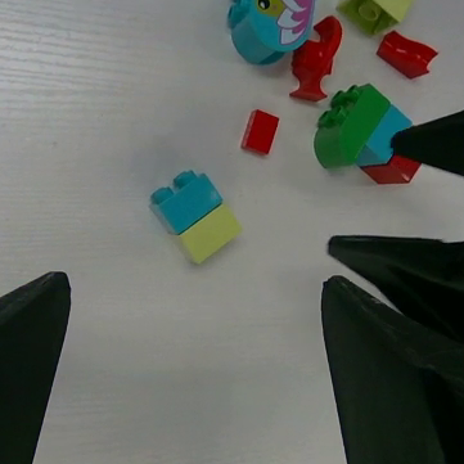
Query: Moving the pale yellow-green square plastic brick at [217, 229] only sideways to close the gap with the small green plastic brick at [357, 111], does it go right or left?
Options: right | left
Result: right
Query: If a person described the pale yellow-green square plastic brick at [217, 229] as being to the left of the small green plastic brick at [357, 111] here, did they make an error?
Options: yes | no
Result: no
